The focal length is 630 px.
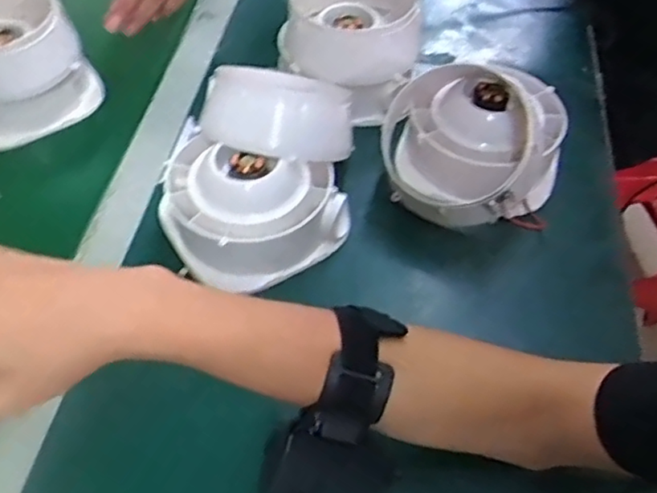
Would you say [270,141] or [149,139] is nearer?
[270,141]

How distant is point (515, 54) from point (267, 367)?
46.9 centimetres

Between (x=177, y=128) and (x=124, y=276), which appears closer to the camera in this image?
(x=124, y=276)

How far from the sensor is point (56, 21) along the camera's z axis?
0.555m

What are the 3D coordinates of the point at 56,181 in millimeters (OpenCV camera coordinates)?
(-310, -75, 715)

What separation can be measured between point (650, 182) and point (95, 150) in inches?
31.76

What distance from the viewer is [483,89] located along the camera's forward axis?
50.7cm

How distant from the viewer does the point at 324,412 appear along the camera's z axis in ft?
1.125

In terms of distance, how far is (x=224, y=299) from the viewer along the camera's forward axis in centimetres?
33.6

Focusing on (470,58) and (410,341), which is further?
(470,58)

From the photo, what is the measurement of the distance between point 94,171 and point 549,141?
49.6 cm

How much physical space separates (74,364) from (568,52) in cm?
57.0

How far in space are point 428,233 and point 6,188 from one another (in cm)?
48.5

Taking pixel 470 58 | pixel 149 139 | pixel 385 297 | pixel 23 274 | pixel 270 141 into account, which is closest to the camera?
pixel 23 274

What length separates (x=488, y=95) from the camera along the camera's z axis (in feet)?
1.660

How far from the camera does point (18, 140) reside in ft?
1.948

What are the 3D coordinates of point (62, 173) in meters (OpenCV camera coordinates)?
(-0.302, -0.083, 0.713)

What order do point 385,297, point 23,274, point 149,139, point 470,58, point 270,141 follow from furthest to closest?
point 470,58, point 149,139, point 385,297, point 270,141, point 23,274

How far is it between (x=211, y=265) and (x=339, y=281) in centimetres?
10.4

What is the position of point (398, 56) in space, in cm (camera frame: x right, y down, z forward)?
(6.1, -16.6, 54.9)

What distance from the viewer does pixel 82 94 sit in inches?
24.06

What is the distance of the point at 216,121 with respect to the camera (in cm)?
46.5

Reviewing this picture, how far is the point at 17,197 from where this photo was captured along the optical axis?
0.712 m
